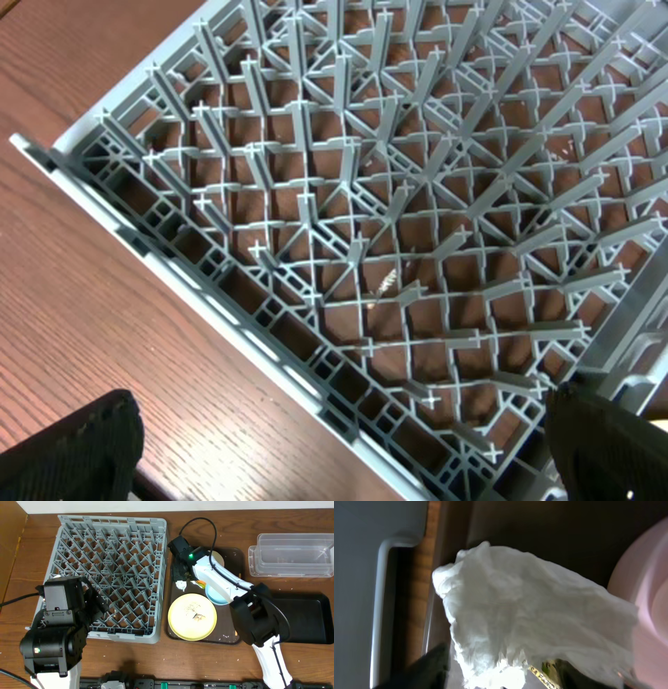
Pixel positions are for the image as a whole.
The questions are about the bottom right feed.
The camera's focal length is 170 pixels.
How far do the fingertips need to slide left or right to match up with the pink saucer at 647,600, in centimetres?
Approximately 9.0 centimetres to the right.
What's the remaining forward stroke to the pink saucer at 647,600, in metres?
0.020 metres.
